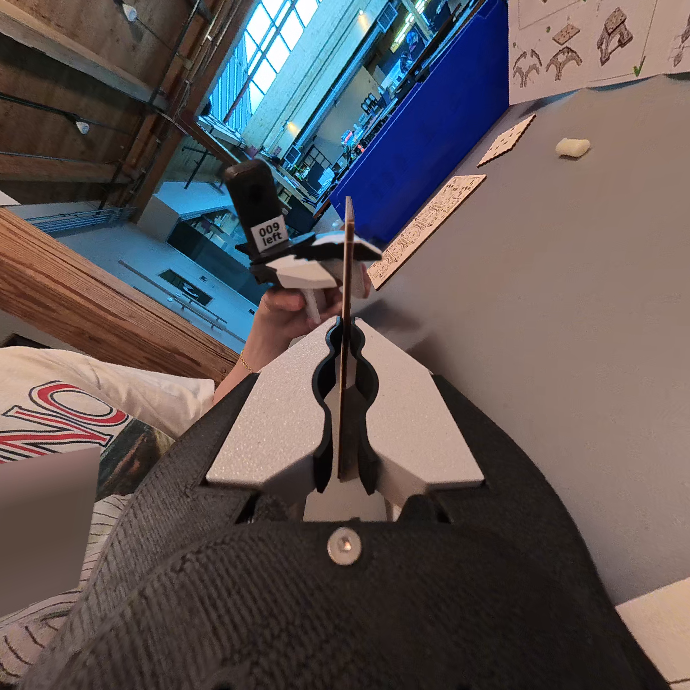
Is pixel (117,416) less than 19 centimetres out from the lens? no
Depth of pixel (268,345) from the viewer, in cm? 35.3 centimetres
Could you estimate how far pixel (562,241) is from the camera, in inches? 6.7 inches
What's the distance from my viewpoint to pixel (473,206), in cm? 29.0 centimetres
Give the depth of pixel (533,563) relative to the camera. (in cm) 5.0 centimetres
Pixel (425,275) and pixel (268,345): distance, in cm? 19.8 centimetres
